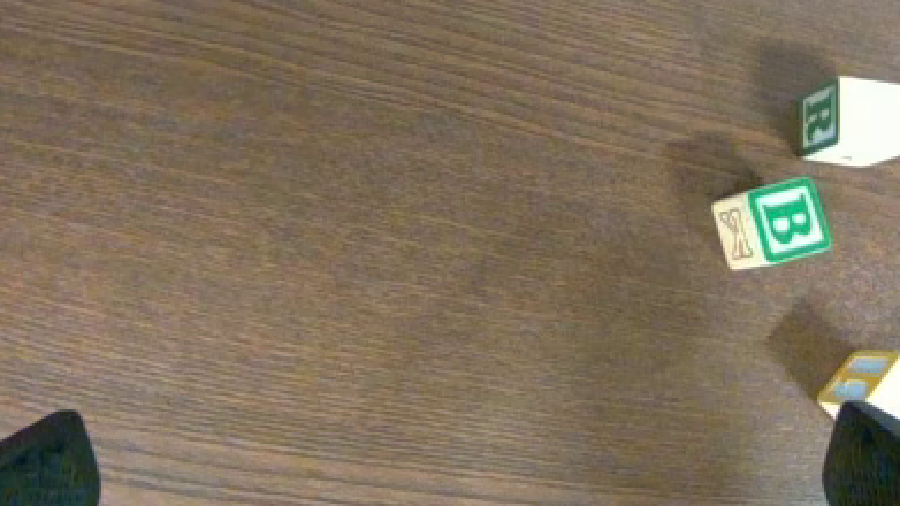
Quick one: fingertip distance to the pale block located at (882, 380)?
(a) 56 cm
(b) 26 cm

b

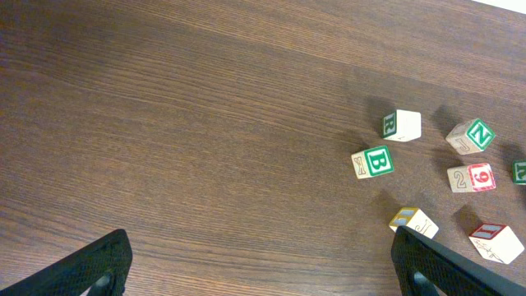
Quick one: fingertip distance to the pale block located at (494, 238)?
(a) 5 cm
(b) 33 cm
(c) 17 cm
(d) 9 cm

b

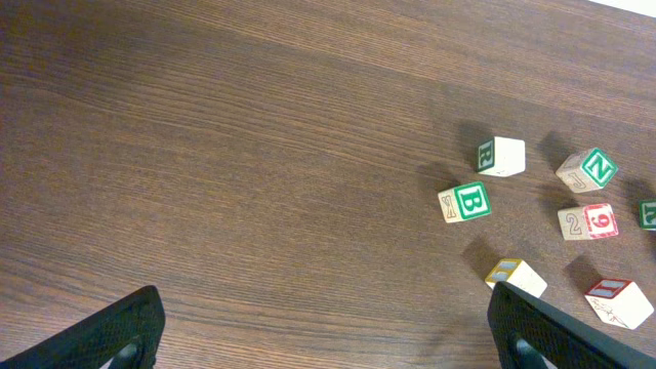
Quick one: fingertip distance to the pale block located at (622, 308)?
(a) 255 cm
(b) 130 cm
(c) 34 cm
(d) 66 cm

c

